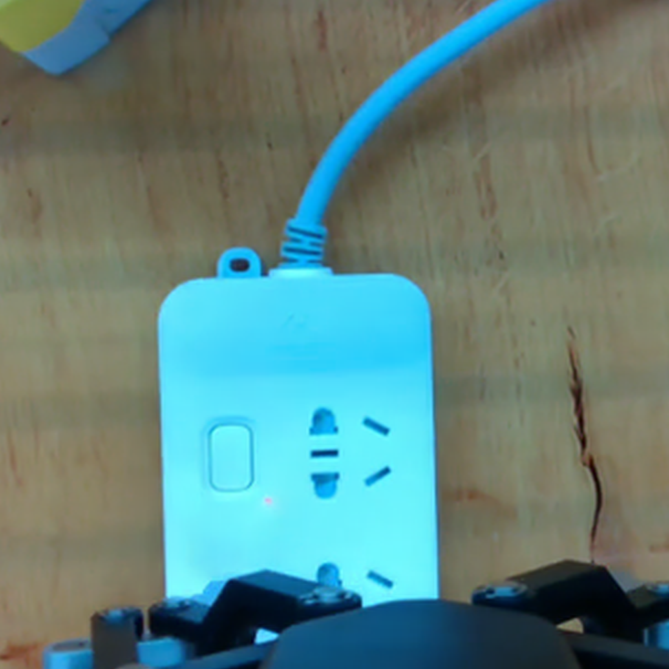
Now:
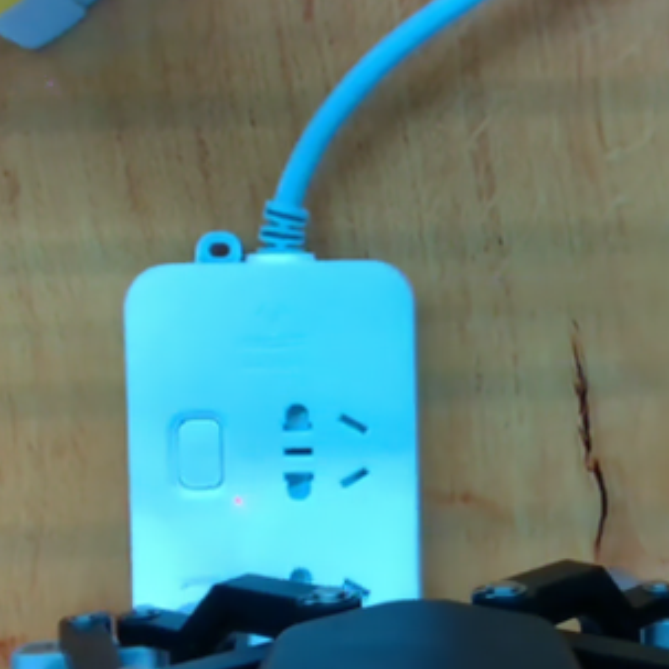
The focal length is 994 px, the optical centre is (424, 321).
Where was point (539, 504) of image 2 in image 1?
[540, 500]
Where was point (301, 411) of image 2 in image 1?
[327, 416]
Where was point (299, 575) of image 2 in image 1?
[325, 569]
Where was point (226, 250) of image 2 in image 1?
[246, 265]
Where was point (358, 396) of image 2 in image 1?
[380, 401]
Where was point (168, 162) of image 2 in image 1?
[188, 182]
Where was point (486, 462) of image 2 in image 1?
[490, 462]
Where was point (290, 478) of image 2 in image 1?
[317, 478]
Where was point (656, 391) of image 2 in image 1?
[645, 393]
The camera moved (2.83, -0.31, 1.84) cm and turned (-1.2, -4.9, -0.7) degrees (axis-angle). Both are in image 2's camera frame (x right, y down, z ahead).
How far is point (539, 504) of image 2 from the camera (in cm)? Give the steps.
In image 1: (540, 500)
Lens distortion: small
Without the rotation = (540, 500) rotated by (1.2, 4.9, 0.7) degrees = (625, 483)
Shift in x = 625 − 539 = 86 px
Pixels from centre = 625 − 424 = 201 px
Depth = (focal length × move right − pixels from centre × move ahead) / shift = (994 × 2.83 − 201 × 1.84) / 86 = (2813.02 − 369.84) / 86 = 2443.18 / 86 = 28.4 cm
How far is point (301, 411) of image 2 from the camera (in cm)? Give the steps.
In image 1: (327, 416)
Lens distortion: small
Without the rotation = (327, 416) rotated by (1.2, 4.9, 0.7) degrees = (411, 394)
Shift in x = 411 − 301 = 110 px
Pixels from centre = 411 − 424 = -13 px
Depth = (focal length × move right − pixels from centre × move ahead) / shift = (994 × 2.83 − (-13) × 1.84) / 110 = (2813.02 − (-23.92)) / 110 = 2836.94 / 110 = 25.8 cm
